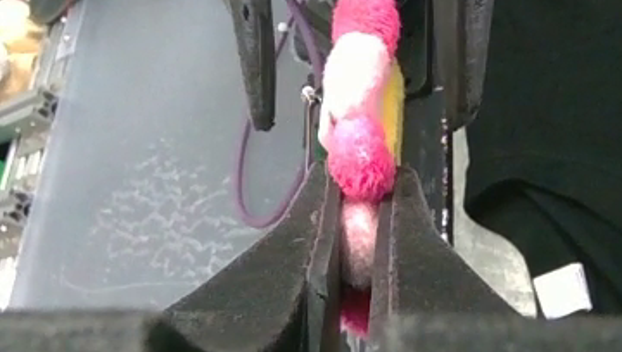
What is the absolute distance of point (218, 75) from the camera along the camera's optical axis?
685mm

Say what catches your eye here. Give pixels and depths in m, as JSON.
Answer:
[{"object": "small pink-red flower-shaped brooch", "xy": [360, 100], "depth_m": 0.128}]

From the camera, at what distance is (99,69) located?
0.835 m

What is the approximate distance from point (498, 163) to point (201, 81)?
34.1 centimetres

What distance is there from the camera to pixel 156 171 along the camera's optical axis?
696mm

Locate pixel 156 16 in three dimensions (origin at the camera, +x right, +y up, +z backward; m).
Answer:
(-0.160, 0.168, -0.794)

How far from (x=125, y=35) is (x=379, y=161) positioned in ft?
2.453

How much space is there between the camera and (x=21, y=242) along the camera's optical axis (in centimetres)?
81.0

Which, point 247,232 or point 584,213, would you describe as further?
point 247,232

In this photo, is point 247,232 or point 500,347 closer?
point 500,347

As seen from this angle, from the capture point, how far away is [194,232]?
2.073 ft

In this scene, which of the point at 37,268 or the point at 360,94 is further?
the point at 37,268

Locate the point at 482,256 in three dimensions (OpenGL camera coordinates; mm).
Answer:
(104, -48, -449)

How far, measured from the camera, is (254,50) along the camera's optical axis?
14.9 cm

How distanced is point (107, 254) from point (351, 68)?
60.2 centimetres

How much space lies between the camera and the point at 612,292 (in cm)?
38.2

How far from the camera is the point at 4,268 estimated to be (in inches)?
32.22

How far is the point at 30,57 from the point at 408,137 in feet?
2.220
